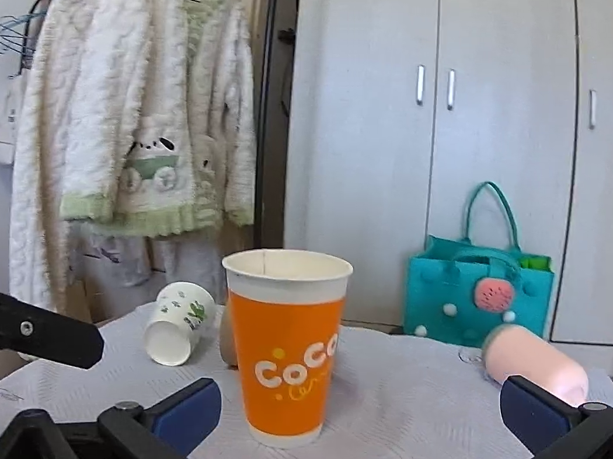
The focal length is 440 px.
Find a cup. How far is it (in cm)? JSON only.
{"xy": [287, 295], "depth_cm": 26.2}
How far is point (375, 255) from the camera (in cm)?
105.9
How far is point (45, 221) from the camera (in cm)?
81.6
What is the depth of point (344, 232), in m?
1.06
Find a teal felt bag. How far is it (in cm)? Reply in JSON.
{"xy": [462, 288], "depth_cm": 83.7}
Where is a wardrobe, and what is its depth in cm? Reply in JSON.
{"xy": [475, 38], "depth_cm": 89.7}
